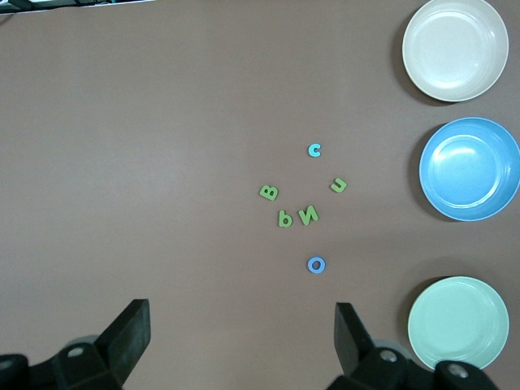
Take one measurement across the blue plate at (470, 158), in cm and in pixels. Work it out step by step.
Real size: about 19.9 cm
Edge pixels: (469, 117), (469, 220)
Size in the image = 220 - 117 = 103 px
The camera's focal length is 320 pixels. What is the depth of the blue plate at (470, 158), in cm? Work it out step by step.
Depth = focal length * real size / size in the image = 320 * 19.9 / 103 = 61.8 cm
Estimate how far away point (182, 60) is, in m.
0.610
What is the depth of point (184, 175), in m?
0.620
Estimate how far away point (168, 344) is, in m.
0.636
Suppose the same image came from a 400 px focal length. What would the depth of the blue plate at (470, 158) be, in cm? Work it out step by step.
Depth = focal length * real size / size in the image = 400 * 19.9 / 103 = 77.3 cm
